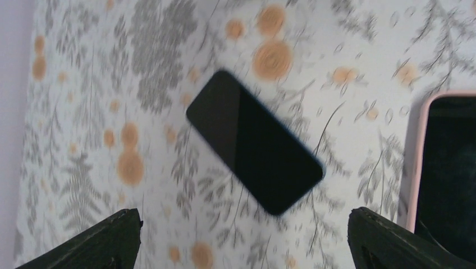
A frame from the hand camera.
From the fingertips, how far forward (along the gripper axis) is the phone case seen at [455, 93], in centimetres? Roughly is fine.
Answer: The phone case seen at [455, 93] lies ahead of the gripper tips, along the gripper axis, by 10 centimetres.
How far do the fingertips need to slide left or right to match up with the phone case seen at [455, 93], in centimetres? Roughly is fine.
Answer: The horizontal offset in the image from the tool tip to the phone case seen at [455, 93] is 15 centimetres to the right.
